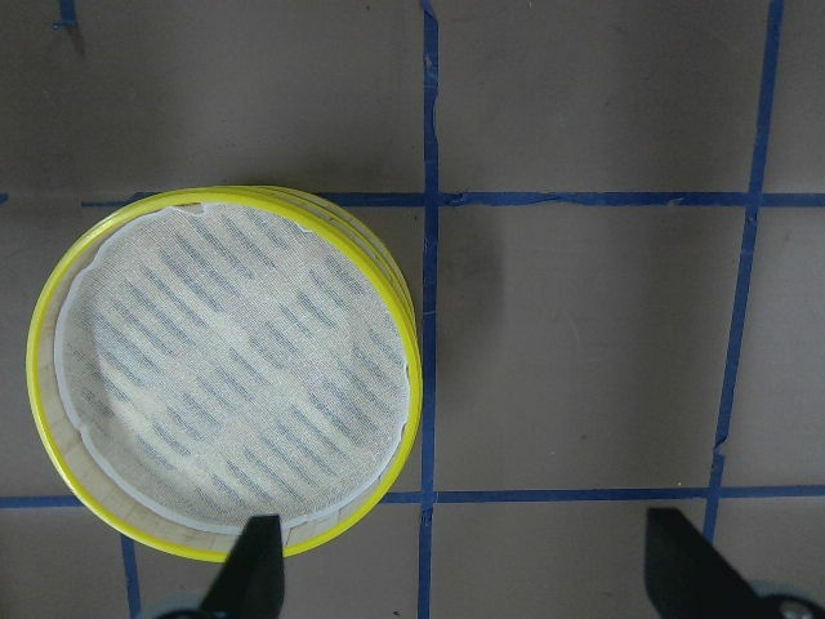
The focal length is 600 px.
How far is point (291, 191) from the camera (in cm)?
40.4
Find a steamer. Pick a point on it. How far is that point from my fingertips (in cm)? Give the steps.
Where the fingertips would meet: at (459, 525), depth ≈ 16.0 cm
Steamer: at (224, 424), depth ≈ 37.3 cm
Forward = object depth − fingertip depth = 37.3 − 16.0 = 21.3 cm
Right of the fingertips ≈ -13.0 cm
Down from the fingertips ≈ 1.4 cm
Straight-line distance = √(forward² + right² + down²) = √(21.3² + (-13.0)² + 1.4²) = 25.0 cm
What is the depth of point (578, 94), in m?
0.416
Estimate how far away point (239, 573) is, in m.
0.118
